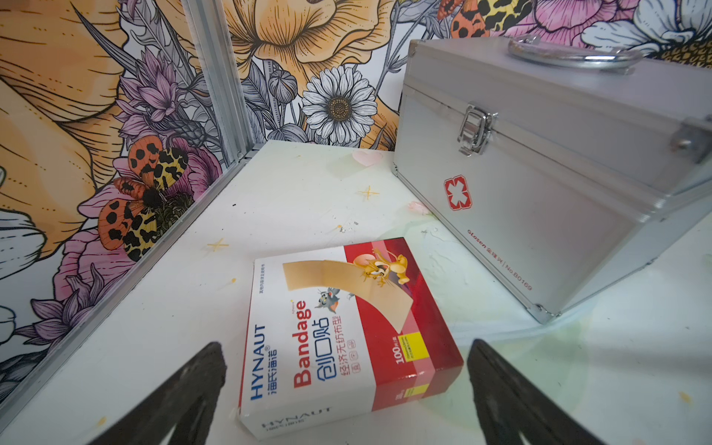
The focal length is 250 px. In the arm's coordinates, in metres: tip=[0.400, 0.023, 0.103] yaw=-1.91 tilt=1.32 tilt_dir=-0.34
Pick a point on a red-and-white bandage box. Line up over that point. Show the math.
Red-and-white bandage box: at (347, 331)
Spot straight below the gripper: (347, 418)
Error right in the image ≈ 0.000 m
Error up in the image ≈ 0.037 m
Image right, in the arm's axes = (cos(yaw), sin(yaw)) = (cos(-1.91), sin(-1.91)) = (-0.333, -0.943)
Image up, in the arm's axes = (-sin(yaw), cos(yaw)) = (0.943, -0.333)
Move = error right × image right + error up × image up = 0.000 × (-0.333, -0.943) + 0.037 × (0.943, -0.333) = (0.035, -0.012) m
Goal = tip + move = (0.400, 0.023) + (0.035, -0.012) = (0.435, 0.011) m
Length of the move = √(0.035² + (-0.012)²) = 0.037 m
Lined up before moving (within 0.02 m)? 0.037 ≥ 0.02, so no
